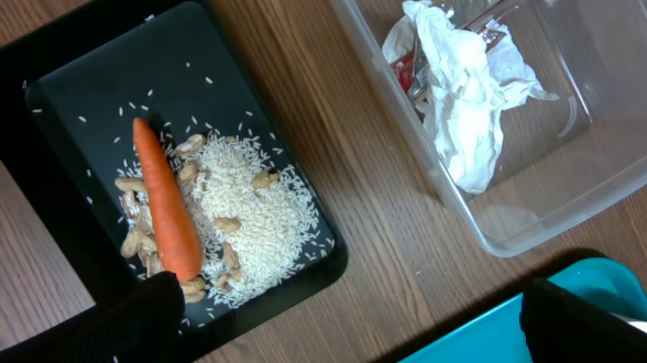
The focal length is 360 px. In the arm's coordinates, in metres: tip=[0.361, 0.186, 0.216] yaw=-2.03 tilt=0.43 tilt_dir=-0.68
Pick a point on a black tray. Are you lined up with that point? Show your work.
Black tray: at (86, 66)
Where the gripper would land: (325, 194)
Gap right in the image ≈ -0.198 m
Gap up in the image ≈ 0.105 m
Image right, in the arm's axes = (cos(yaw), sin(yaw)) = (cos(-2.03), sin(-2.03)) = (-0.443, -0.896)
Image up, in the arm's axes = (-sin(yaw), cos(yaw)) = (0.896, -0.443)
Move = gap right × image right + gap up × image up = -0.198 × (-0.443, -0.896) + 0.105 × (0.896, -0.443) = (0.182, 0.131) m
Goal = tip + move = (0.361, 0.186) + (0.182, 0.131) = (0.543, 0.317) m
Length of the move = √(0.182² + 0.131²) = 0.224 m
Lined up (within 0.02 m)? 0.224 ≥ 0.02, so no
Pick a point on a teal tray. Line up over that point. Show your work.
Teal tray: at (598, 279)
Where the gripper would land: (325, 194)
Gap right in the image ≈ 0.256 m
Gap up in the image ≈ -0.080 m
Image right, in the arm's axes = (cos(yaw), sin(yaw)) = (cos(-2.03), sin(-2.03)) = (-0.443, -0.896)
Image up, in the arm's axes = (-sin(yaw), cos(yaw)) = (0.896, -0.443)
Move = gap right × image right + gap up × image up = 0.256 × (-0.443, -0.896) + (-0.080) × (0.896, -0.443) = (-0.185, -0.194) m
Goal = tip + move = (0.361, 0.186) + (-0.185, -0.194) = (0.176, -0.008) m
Length of the move = √((-0.185)² + (-0.194)²) = 0.268 m
Lined up already (within 0.02 m)? 0.268 ≥ 0.02, so no
